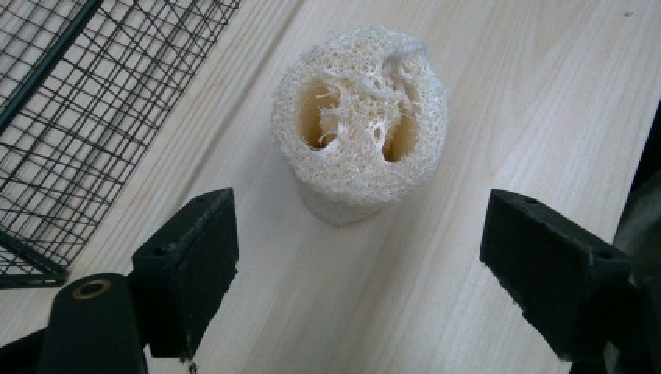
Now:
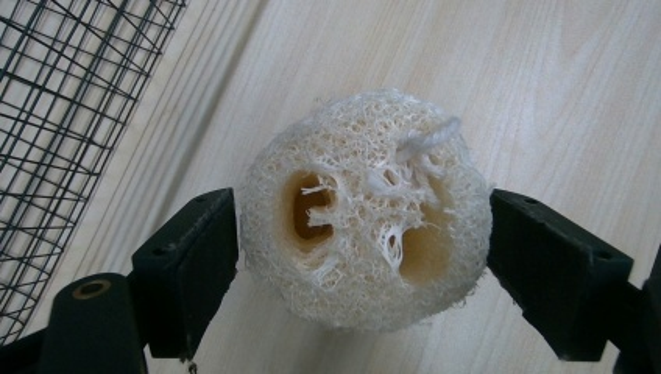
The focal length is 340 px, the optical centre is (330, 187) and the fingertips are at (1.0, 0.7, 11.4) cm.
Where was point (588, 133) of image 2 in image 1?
[557, 113]
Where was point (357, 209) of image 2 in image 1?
[353, 104]
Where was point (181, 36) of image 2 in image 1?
[232, 31]
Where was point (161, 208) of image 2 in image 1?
[201, 158]
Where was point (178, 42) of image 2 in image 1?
[229, 35]
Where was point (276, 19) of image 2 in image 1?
[306, 20]
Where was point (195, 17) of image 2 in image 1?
[244, 18]
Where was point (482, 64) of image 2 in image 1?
[469, 57]
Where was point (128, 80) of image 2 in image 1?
[188, 60]
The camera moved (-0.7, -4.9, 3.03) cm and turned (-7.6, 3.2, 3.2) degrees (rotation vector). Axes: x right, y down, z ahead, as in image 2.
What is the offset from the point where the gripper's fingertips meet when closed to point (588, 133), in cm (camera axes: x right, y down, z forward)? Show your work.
Match in image 1: (557, 113)
Lens distortion: small
With the camera's turn undone = (557, 113) rotated by (7.6, -3.2, -3.2) degrees = (533, 55)
Parallax in y = 55 - 133 = -78 px
Pixels from centre = 55 - 187 = -132 px
Depth = (focal length · move down - pixels from centre · move ahead) / parallax = (340 · (-4.9) - (-132) · 3.03) / (-78) = (-1666 - (-399.96)) / (-78) = -1266.04 / (-78) = 16.2 cm
Right of the camera = (x - centre x) · depth / focal length = (588 - 330) · 16.2 / 340 = 12.3 cm
Down from the camera = (y - centre y) · depth / focal length = (133 - 187) · 16.2 / 340 = -2.6 cm
Offset = (right, down, depth) - fingertips = (12.3, -2.6, 16.2) - (1.0, 0.7, 11.4) = (11.3, -3.3, 4.8) cm
If I closed now, would that point be between the fingertips? no
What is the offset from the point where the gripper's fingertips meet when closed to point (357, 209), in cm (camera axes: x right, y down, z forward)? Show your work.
Match in image 1: (353, 104)
Lens distortion: small
With the camera's turn undone = (353, 104) rotated by (7.6, -3.2, -3.2) degrees = (328, 54)
Parallax in y = 54 - 209 = -155 px
Pixels from centre = 54 - 187 = -133 px
Depth = (focal length · move down - pixels from centre · move ahead) / parallax = (340 · (-4.9) - (-133) · 3.03) / (-155) = (-1666 - (-402.99)) / (-155) = -1263.01 / (-155) = 8.1 cm
Right of the camera = (x - centre x) · depth / focal length = (357 - 330) · 8.1 / 340 = 0.6 cm
Down from the camera = (y - centre y) · depth / focal length = (209 - 187) · 8.1 / 340 = 0.5 cm
Offset = (right, down, depth) - fingertips = (0.6, 0.5, 8.1) - (1.0, 0.7, 11.4) = (-0.4, -0.2, -3.3) cm
If I closed now, would that point be between the fingertips? maybe
